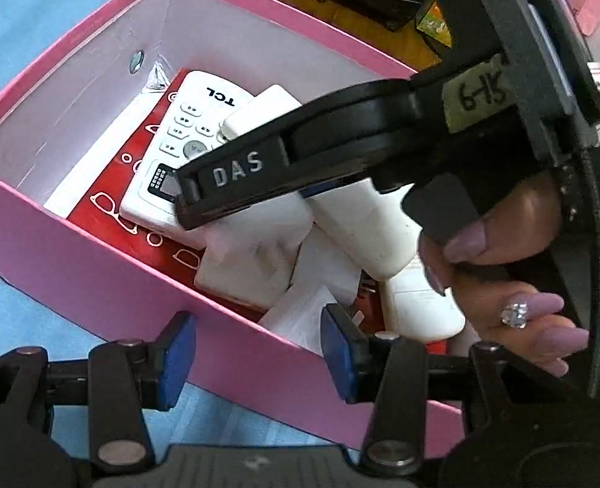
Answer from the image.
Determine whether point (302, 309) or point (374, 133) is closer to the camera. point (374, 133)
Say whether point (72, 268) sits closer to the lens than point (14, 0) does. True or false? true
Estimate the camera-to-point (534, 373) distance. 8.5 cm
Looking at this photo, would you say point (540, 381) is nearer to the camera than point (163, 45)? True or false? true
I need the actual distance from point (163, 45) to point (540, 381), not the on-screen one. 32.4 cm
